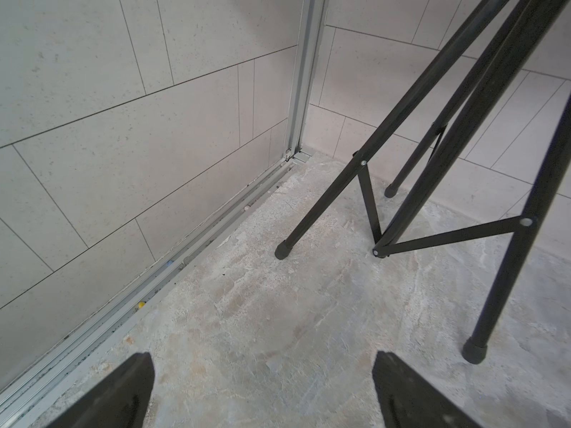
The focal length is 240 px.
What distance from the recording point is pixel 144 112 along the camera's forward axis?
247 millimetres

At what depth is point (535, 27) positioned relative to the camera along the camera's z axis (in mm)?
190

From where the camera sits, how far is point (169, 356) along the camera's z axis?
227mm

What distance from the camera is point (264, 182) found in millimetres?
494

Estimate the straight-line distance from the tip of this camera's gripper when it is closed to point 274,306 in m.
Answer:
0.19

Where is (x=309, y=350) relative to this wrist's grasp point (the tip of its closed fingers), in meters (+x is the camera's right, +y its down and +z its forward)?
(0.033, 0.082, 0.160)

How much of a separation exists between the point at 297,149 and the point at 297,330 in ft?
1.28

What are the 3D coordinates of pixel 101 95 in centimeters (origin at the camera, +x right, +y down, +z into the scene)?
(-16.6, -10.0, 20.5)

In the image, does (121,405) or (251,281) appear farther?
(251,281)

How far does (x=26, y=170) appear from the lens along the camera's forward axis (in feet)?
0.58

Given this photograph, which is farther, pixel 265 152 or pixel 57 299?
pixel 265 152

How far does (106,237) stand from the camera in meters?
0.26

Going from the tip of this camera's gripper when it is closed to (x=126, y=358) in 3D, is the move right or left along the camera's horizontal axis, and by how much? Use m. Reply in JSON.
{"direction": "left", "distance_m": 0.149}

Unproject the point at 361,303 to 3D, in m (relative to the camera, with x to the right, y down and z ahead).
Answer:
(0.091, 0.104, 0.299)

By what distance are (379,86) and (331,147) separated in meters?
0.14

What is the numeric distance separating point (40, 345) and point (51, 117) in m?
0.23

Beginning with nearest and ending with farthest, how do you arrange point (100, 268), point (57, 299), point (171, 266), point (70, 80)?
point (70, 80) < point (57, 299) < point (100, 268) < point (171, 266)

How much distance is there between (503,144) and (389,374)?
448 mm

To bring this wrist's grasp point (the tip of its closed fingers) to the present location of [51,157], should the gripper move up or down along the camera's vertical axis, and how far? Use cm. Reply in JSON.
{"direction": "up", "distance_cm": 10.0}

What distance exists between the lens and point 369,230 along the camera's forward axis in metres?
0.39

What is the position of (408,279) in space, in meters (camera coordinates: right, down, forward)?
(0.162, 0.083, 0.332)

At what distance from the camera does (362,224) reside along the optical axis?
390 mm

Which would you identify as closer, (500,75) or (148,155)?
(500,75)

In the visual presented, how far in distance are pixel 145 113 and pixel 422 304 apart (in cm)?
38.5

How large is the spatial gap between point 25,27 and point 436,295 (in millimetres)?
460

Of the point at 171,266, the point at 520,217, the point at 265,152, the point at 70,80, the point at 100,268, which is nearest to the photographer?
the point at 70,80

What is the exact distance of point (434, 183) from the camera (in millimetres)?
262
